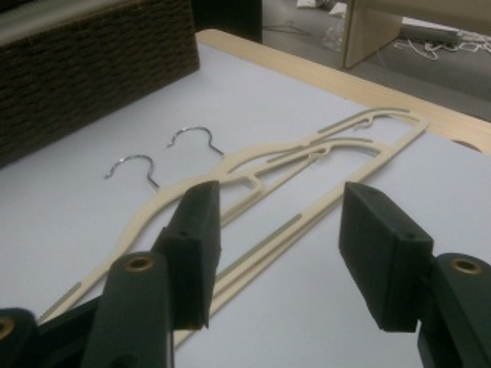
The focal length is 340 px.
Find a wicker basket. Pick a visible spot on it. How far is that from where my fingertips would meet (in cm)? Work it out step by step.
Where the fingertips would meet: at (277, 203), depth ≈ 11.2 cm
Wicker basket: at (22, 94), depth ≈ 36.1 cm
Forward = object depth − fingertip depth = 36.1 − 11.2 = 24.9 cm
Right of the fingertips ≈ -25.8 cm
Down from the fingertips ≈ -10.4 cm
Total distance = √(forward² + right² + down²) = √(24.9² + (-25.8)² + (-10.4)²) = 37.3 cm
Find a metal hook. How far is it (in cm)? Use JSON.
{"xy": [191, 128], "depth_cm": 41.4}
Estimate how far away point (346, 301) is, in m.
0.249
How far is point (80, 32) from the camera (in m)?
0.376
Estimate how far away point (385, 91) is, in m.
0.491
